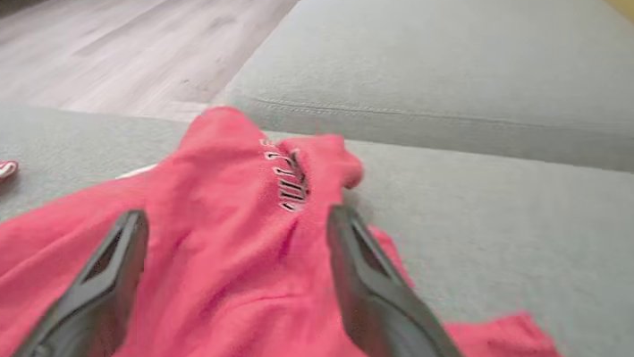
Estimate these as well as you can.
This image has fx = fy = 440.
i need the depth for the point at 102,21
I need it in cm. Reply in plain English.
Estimated at 200.0 cm.
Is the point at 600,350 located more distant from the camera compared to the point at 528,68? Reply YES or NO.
NO
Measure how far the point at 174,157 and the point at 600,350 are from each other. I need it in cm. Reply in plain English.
Straight line: 21.1 cm.
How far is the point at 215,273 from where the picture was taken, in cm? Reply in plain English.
Around 18.9 cm.
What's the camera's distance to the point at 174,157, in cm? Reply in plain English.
22.4 cm, roughly.
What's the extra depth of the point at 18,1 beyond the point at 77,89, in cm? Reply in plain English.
Depth difference is 103.0 cm.
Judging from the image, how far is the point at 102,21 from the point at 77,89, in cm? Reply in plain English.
Estimated: 84.0 cm.
